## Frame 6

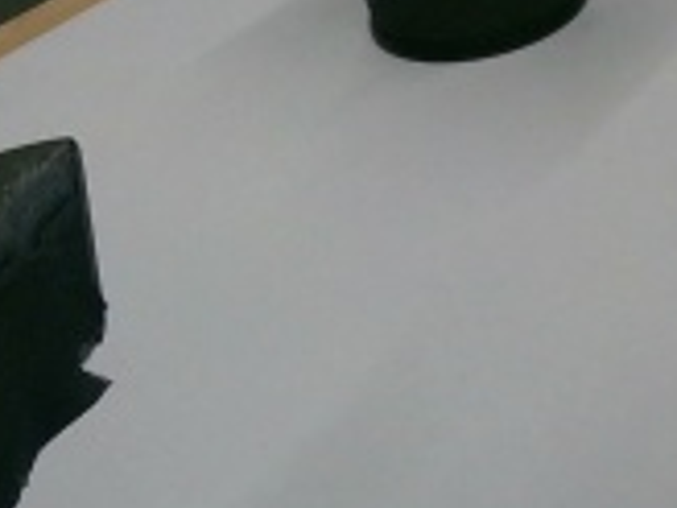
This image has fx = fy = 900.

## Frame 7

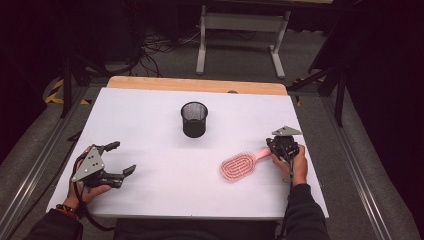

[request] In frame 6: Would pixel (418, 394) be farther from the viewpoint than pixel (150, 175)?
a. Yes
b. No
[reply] b. No
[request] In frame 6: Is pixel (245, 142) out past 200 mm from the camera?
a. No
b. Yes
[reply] b. Yes
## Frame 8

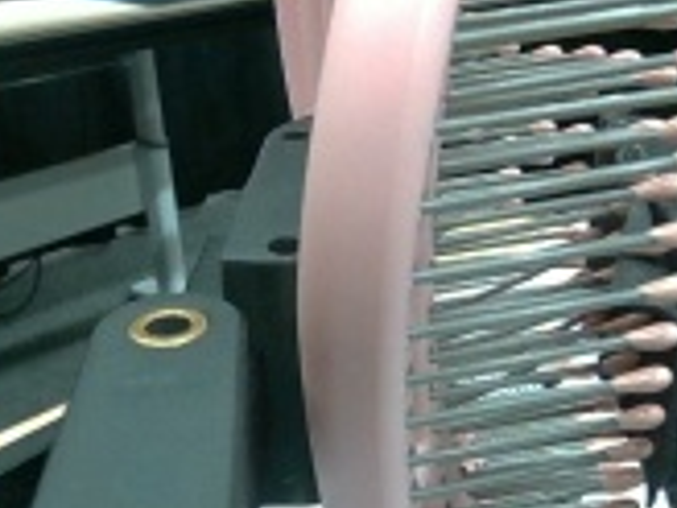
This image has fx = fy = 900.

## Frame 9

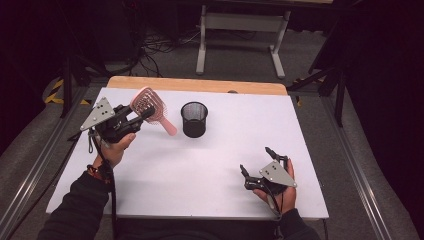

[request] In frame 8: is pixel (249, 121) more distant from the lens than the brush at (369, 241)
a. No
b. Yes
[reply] b. Yes
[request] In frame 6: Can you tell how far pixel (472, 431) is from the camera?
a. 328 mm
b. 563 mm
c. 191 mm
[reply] c. 191 mm
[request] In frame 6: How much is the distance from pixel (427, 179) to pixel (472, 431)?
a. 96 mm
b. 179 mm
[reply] a. 96 mm
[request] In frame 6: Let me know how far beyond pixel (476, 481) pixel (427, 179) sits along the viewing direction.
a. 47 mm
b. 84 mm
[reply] b. 84 mm
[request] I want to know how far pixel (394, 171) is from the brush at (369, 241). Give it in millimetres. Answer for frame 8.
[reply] 6 mm.
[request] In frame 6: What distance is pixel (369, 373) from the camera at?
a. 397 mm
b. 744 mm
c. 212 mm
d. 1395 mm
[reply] c. 212 mm
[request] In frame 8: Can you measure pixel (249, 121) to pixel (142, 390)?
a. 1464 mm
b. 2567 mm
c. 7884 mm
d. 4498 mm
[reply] b. 2567 mm
